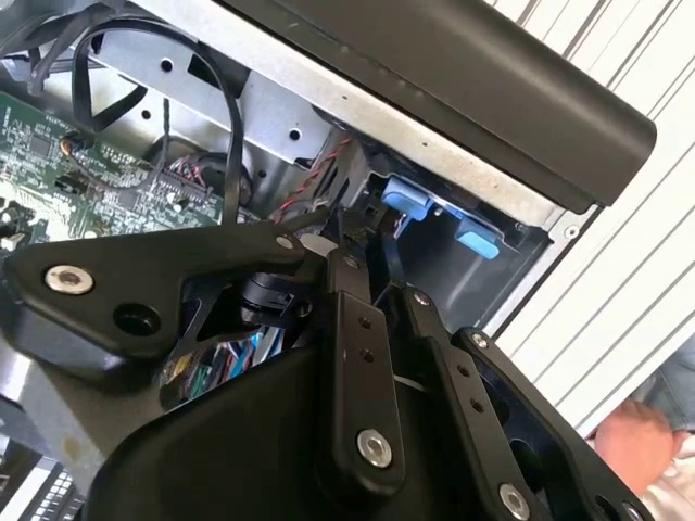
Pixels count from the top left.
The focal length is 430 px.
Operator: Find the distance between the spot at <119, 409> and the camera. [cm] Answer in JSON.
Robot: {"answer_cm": 6.4}
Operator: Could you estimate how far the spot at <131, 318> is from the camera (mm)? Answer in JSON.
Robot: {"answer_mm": 70}
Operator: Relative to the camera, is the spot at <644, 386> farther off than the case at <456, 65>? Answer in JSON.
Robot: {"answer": true}
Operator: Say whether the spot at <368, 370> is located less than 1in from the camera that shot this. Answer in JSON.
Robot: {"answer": false}
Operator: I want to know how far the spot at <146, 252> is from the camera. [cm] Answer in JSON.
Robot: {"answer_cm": 8.1}
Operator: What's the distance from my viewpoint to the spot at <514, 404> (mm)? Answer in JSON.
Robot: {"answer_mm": 102}
